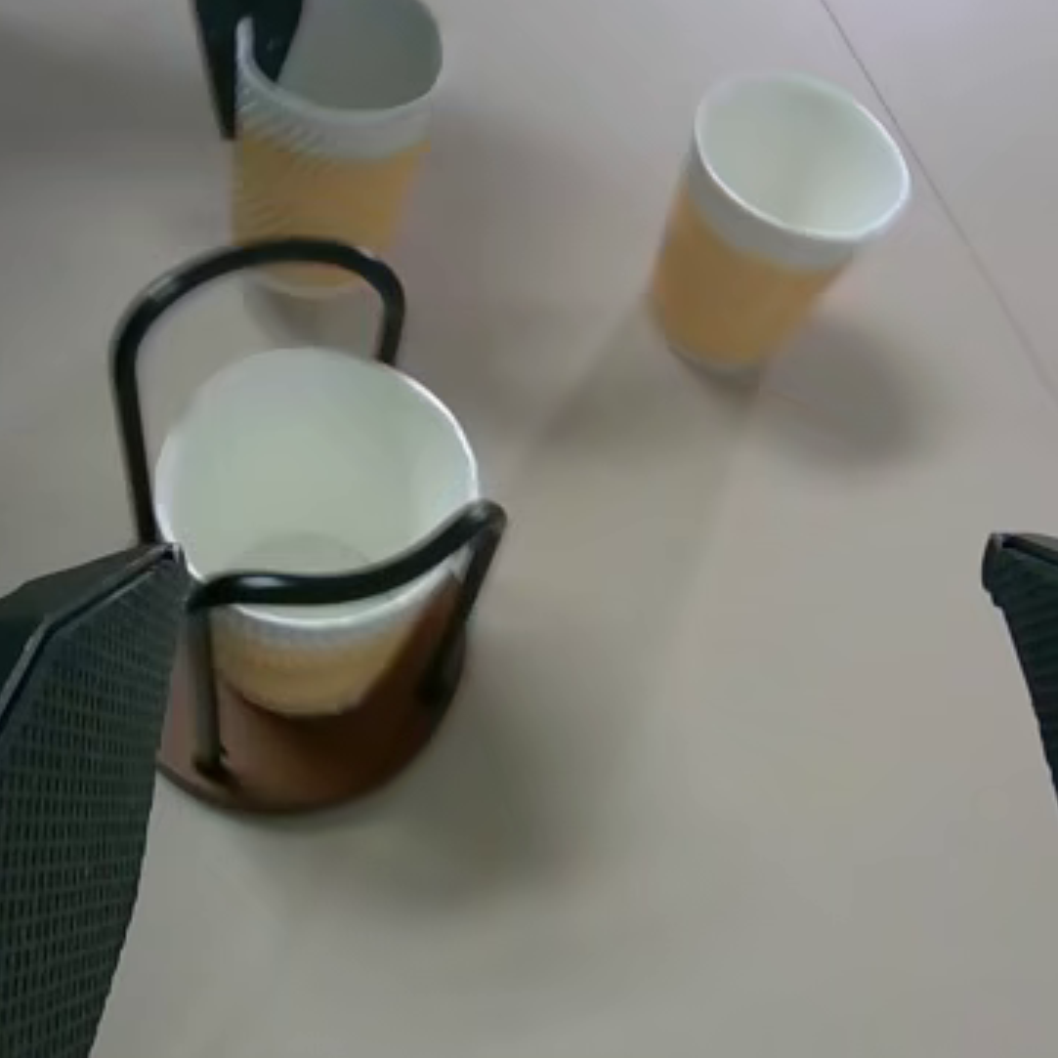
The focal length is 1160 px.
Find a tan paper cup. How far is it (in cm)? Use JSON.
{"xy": [792, 183], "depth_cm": 40.5}
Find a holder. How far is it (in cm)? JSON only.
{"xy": [279, 763], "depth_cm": 31.6}
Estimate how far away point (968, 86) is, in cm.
55.2
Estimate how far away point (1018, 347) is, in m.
0.466
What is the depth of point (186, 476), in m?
0.262
